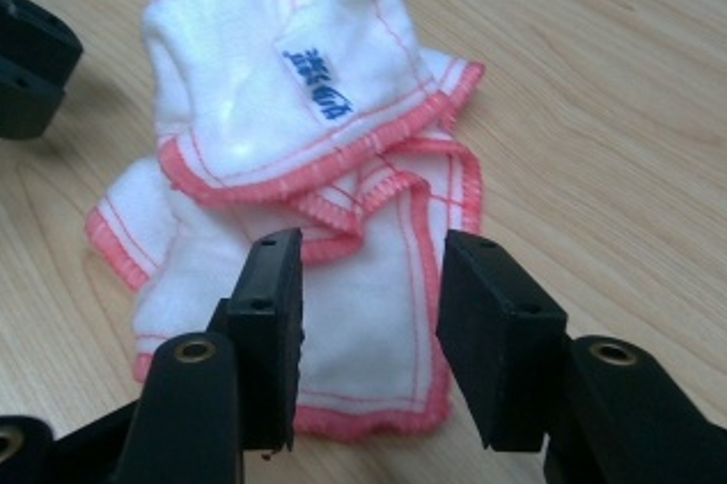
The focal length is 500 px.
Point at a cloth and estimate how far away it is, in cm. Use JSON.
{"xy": [308, 102], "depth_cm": 14.2}
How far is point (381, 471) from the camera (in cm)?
13.2
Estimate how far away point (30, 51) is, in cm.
15.7
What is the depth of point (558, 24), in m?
0.245
